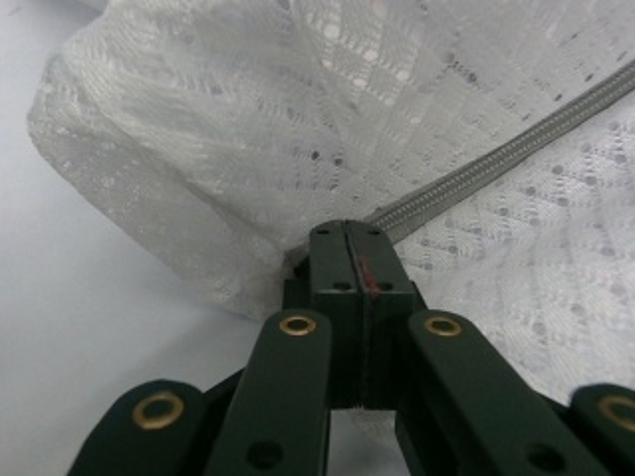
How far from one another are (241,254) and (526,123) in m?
0.074

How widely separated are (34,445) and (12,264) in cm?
4.5

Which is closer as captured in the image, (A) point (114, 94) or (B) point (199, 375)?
(A) point (114, 94)

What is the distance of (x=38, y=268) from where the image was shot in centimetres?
10.7

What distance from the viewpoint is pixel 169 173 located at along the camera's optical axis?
73 millimetres

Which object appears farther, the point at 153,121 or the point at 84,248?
the point at 84,248

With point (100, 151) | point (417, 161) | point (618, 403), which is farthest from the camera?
point (417, 161)

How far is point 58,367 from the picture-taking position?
3.90 inches

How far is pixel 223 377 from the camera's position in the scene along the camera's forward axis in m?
0.102

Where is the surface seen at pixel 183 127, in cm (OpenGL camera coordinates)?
(-2.2, 1.8, -7.1)

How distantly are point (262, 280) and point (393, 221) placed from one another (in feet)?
0.106

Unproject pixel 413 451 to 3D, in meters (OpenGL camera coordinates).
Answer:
(0.014, -0.031, -0.062)

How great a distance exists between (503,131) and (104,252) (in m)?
0.104

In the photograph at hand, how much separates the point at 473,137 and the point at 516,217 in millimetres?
21

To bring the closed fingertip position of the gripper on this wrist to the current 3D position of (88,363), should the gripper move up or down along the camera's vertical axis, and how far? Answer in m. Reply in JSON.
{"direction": "down", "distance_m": 0.022}

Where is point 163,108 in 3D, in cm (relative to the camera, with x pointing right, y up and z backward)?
(-2.5, 2.1, -6.9)

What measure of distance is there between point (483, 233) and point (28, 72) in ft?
0.462

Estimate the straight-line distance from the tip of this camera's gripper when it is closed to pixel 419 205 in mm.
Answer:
28

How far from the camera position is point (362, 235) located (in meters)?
0.083

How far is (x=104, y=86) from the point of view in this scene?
65 mm

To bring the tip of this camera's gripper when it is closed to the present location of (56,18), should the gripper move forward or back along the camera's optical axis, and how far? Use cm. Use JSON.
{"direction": "forward", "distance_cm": 2.5}

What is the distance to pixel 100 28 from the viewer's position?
0.216 feet

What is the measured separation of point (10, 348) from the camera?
0.100 meters

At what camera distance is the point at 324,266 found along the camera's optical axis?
0.071 meters

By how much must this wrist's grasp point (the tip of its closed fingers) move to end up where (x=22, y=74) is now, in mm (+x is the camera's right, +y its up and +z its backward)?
(-97, 58, -16)

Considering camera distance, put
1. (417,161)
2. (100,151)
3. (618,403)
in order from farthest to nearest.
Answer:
(417,161) → (100,151) → (618,403)

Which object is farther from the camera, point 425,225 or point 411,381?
point 425,225
